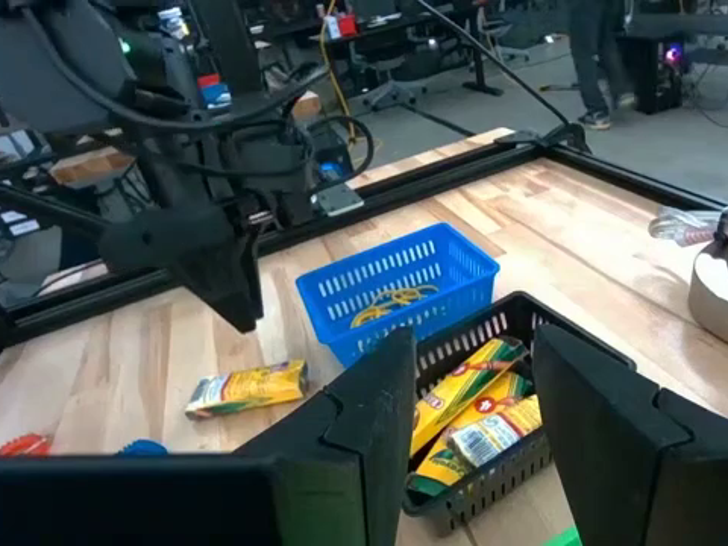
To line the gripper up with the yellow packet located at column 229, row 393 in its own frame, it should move 0.176 meters left and 0.174 meters down.
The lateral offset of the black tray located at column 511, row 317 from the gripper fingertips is 0.045 meters right.
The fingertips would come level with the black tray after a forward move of 0.235 meters.
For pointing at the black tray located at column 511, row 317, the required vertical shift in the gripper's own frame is down.
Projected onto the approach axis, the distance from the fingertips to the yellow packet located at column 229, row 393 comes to 0.238 meters.
